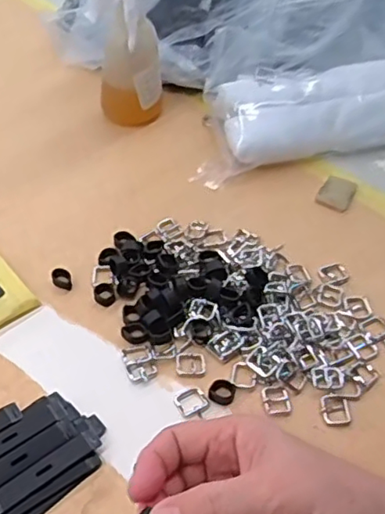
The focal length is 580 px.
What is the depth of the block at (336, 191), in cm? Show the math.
Edge pixels: (320, 187), (353, 200)
Physical size ≈ 3.3 cm
Size in pixels = √((353 − 320)² + (200 − 187)²) = 35 px
Depth = focal length × physical size ÷ size in pixels = 580 × 3.3 ÷ 35 = 54.7 cm
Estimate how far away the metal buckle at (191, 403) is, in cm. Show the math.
Edge pixels: (174, 403), (209, 403)
Physical size ≈ 2.6 cm
Size in pixels = 209 − 174 = 35 px
Depth = focal length × physical size ÷ size in pixels = 580 × 2.6 ÷ 35 = 43.1 cm
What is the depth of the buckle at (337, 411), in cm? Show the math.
Edge pixels: (335, 395), (335, 427)
Physical size ≈ 2.3 cm
Size in pixels = 427 − 395 = 32 px
Depth = focal length × physical size ÷ size in pixels = 580 × 2.3 ÷ 32 = 41.7 cm
